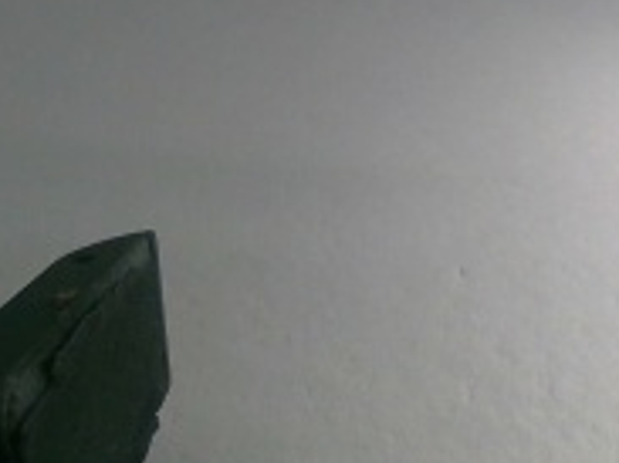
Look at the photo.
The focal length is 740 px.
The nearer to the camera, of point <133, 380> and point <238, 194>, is point <133, 380>.
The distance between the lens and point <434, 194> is 6.2 in.
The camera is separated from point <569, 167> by 6.6 in.
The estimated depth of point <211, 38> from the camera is 7.0 in.
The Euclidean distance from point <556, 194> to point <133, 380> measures 4.4 in.
